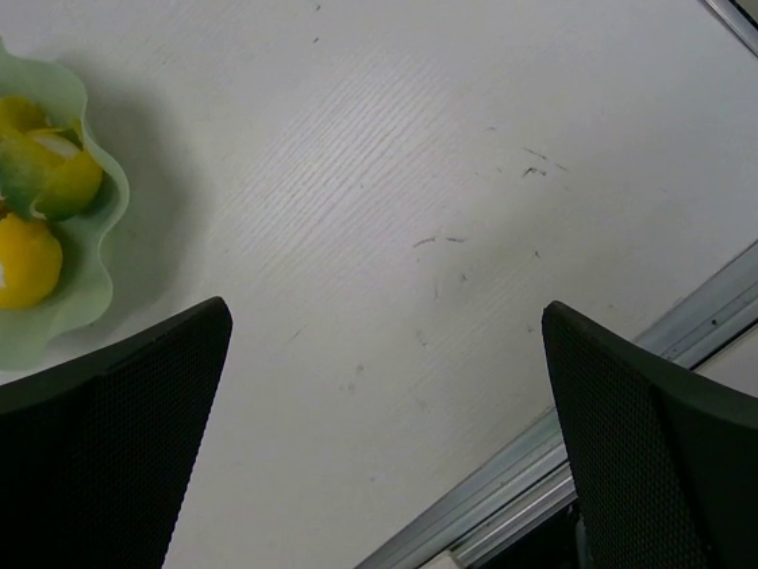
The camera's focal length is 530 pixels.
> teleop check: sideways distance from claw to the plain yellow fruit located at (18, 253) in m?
left: 0.265
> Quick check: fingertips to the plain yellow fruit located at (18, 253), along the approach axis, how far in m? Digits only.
0.146
